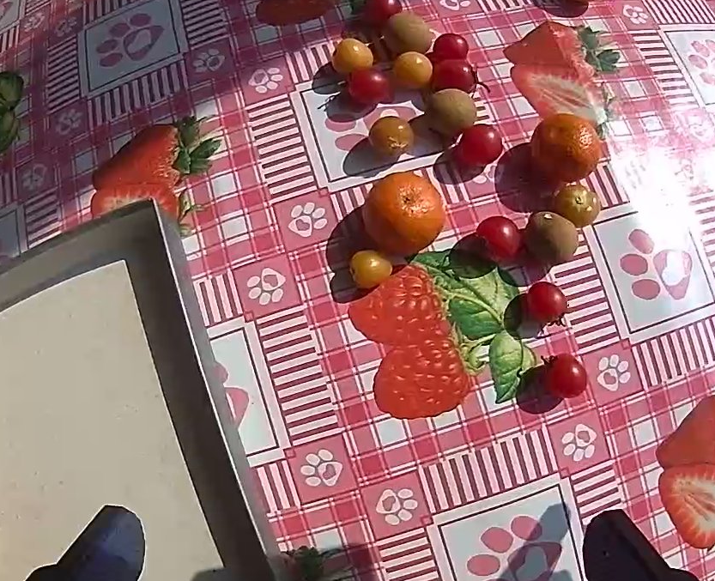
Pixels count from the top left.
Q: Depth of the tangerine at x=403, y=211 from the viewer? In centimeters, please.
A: 24.2 cm
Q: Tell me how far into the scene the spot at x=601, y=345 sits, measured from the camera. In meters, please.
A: 0.258 m
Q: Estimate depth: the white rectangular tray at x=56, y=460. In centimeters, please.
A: 25.1 cm
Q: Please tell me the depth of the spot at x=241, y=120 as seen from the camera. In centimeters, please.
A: 29.2 cm
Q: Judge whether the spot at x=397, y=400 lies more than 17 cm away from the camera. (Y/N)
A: Y
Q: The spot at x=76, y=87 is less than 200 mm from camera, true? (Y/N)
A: N
